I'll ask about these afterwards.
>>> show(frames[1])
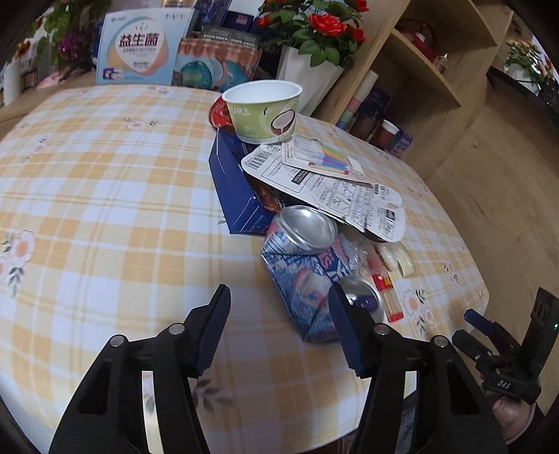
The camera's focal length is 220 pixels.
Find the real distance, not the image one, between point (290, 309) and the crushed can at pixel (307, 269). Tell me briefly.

Best guess: 1.3 inches.

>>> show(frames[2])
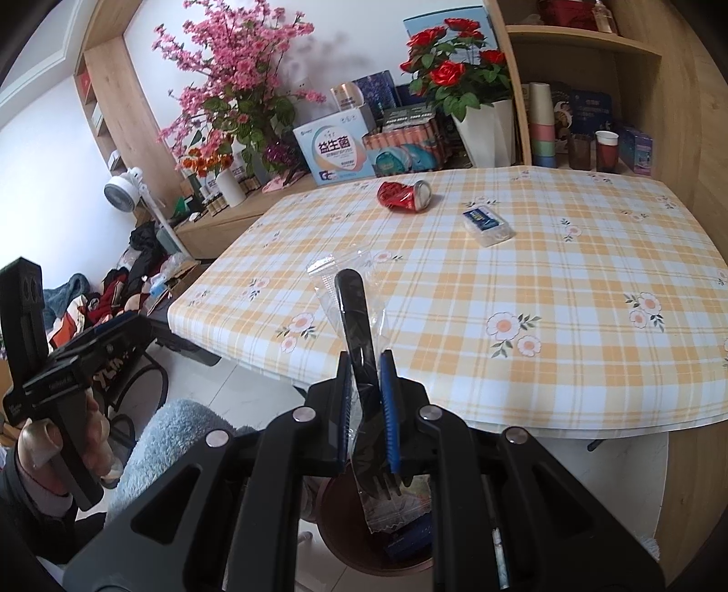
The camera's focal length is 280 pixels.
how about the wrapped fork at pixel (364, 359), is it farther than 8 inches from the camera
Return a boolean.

false

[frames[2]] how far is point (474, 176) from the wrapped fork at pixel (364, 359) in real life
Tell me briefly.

24.0 inches or so.

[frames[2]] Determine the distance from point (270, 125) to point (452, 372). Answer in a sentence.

My estimate is 49.1 inches.

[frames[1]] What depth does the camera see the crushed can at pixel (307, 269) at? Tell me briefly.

6.5 inches.

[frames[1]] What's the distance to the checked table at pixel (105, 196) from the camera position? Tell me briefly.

About 6.0 inches from the camera.

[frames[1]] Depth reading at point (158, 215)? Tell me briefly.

6.5 inches or so.

